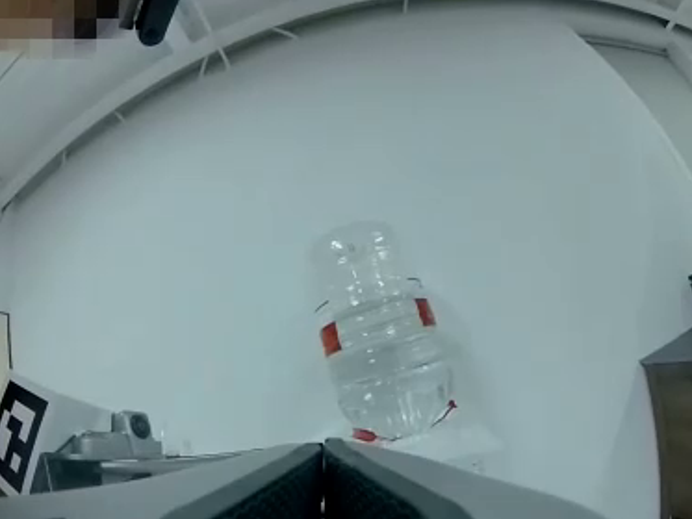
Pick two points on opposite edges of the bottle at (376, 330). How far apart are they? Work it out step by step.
Real size ≈ 22.9 cm
Opposite edges: (323, 348), (433, 313)
Size in the image = sqrt((433 - 323)^2 + (348 - 313)^2) = 115 px
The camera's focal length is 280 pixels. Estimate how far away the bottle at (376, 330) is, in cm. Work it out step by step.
Depth = focal length * real size / size in the image = 280 * 22.9 / 115 = 55.8 cm
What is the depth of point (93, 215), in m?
1.213
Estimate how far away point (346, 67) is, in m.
1.092
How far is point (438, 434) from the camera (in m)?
0.470
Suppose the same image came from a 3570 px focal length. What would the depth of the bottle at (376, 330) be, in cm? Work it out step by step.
Depth = focal length * real size / size in the image = 3570 * 22.9 / 115 = 710.9 cm
